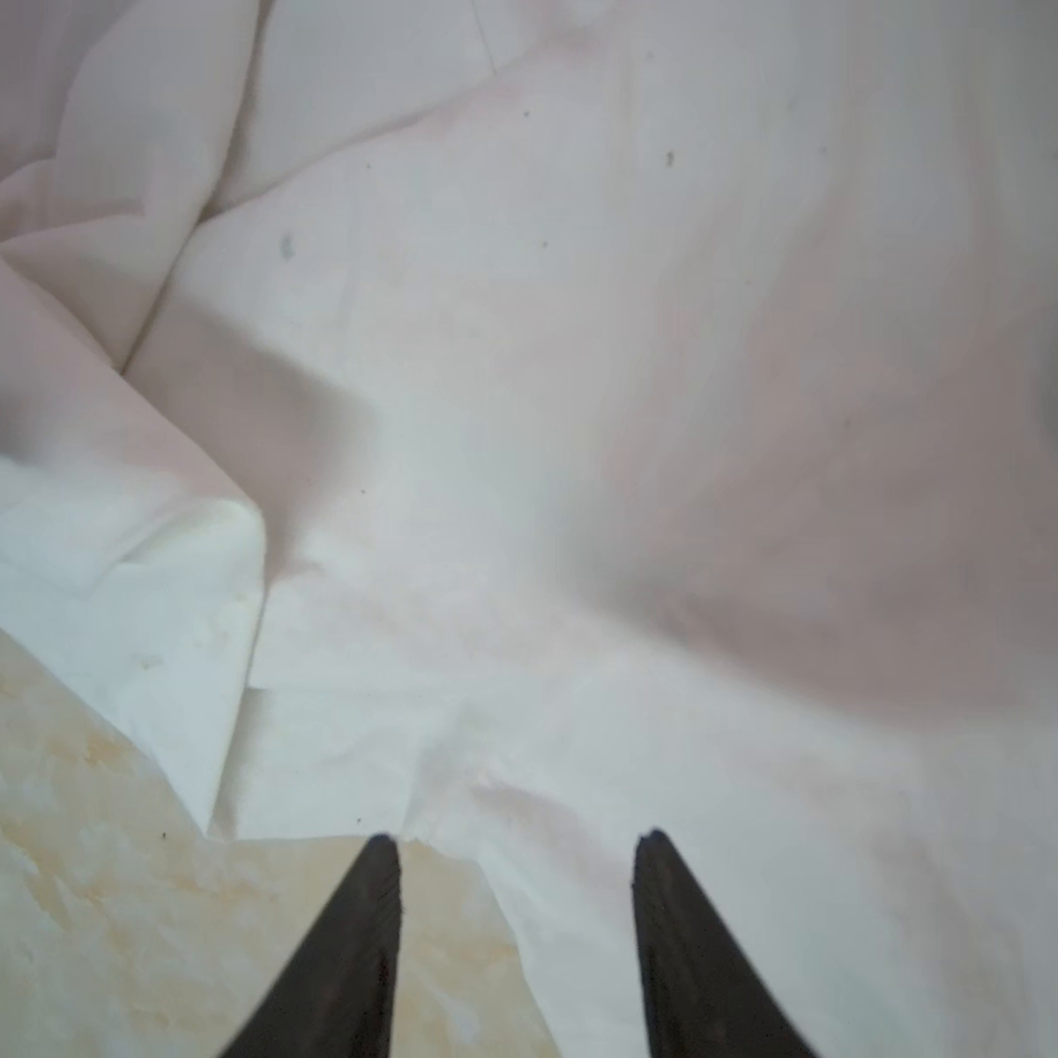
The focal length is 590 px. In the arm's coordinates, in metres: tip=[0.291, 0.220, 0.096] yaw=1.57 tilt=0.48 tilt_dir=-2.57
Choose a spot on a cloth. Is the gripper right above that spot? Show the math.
Cloth: pixel (660, 336)
Where the gripper would land: (579, 698)
Gap right in the image: about 0.022 m
Gap up in the image: about 0.092 m
Image right, in the arm's axes = (cos(yaw), sin(yaw)) = (cos(1.57), sin(1.57)) = (0.001, 1.000)
Image up, in the arm's axes = (-sin(yaw), cos(yaw)) = (-1.000, 0.001)
Move = gap right * image right + gap up * image up = 0.022 * (0.001, 1.000) + 0.092 * (-1.000, 0.001) = (-0.092, 0.022) m
New position = tip + move = (0.291, 0.220) + (-0.092, 0.022) = (0.199, 0.242) m
Length of the move = sqrt((-0.092)^2 + 0.022^2) = 0.095 m
Lined up (within 0.02 m)? 0.095 >= 0.02, so no
